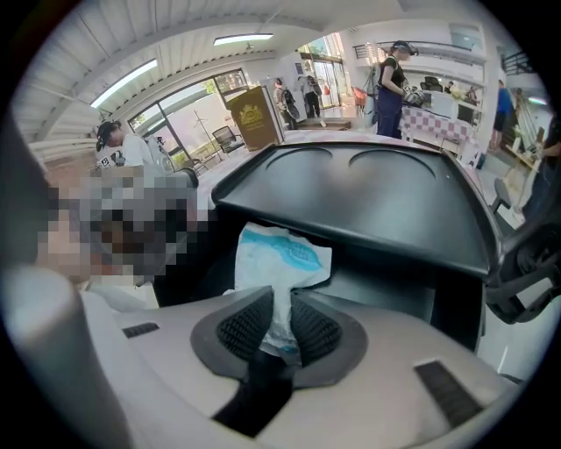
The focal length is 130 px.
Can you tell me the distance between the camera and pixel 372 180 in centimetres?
9.4

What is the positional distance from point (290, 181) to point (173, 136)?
467.5 centimetres

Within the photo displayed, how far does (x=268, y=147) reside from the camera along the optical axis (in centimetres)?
20.1

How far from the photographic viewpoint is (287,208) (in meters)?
0.101

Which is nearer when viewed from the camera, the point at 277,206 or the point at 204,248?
the point at 277,206

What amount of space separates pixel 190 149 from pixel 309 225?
15.051 ft

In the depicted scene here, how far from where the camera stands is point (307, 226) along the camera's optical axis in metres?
0.086

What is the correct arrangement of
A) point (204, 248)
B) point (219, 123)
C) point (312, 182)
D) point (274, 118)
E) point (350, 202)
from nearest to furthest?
point (350, 202) → point (312, 182) → point (204, 248) → point (274, 118) → point (219, 123)

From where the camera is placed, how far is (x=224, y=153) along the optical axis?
3.036 metres

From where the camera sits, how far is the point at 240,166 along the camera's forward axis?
16.9 centimetres

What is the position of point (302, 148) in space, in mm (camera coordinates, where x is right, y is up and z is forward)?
(32, 105, 177)

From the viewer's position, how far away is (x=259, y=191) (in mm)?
130

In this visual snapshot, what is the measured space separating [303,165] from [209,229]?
13.3cm

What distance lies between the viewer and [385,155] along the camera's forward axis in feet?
0.364

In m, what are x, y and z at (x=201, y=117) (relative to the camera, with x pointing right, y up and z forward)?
(-2.255, 2.929, 2.807)

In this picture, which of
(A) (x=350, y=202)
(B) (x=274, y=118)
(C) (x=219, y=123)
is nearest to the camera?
(A) (x=350, y=202)

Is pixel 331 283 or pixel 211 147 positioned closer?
pixel 331 283

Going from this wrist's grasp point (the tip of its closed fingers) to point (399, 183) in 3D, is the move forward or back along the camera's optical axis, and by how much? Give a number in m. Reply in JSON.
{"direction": "back", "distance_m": 0.024}

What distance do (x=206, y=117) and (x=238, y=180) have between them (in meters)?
4.457

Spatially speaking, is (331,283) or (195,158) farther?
(195,158)

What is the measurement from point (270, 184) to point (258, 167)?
2.42 inches

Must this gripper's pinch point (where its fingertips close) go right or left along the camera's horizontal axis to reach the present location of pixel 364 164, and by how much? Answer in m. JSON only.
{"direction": "right", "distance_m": 0.089}

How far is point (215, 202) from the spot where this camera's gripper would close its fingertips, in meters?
0.109

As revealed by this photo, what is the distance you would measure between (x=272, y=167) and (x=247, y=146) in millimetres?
465

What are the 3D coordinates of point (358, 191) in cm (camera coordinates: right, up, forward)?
(5.9, 2.2, 9.1)

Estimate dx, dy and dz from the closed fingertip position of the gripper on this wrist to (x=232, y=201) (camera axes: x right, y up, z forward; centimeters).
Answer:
(-4.4, 7.3, 2.7)

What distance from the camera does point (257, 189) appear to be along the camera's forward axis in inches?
5.28
